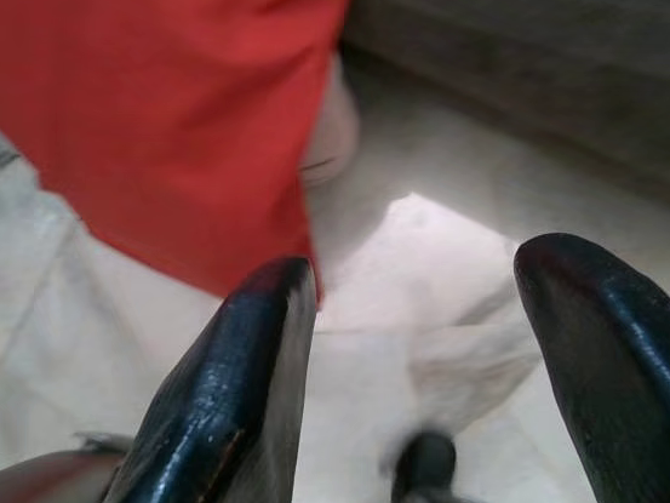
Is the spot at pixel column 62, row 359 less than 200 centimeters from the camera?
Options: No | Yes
Yes

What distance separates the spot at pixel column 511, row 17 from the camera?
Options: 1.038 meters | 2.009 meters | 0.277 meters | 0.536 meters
0.277 meters

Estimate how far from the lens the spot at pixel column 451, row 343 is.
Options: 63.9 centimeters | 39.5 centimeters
63.9 centimeters

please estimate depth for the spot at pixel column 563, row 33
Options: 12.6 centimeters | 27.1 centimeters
27.1 centimeters

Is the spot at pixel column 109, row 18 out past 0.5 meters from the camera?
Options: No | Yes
No

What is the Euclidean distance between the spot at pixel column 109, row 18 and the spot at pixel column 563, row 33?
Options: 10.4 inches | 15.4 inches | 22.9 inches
10.4 inches

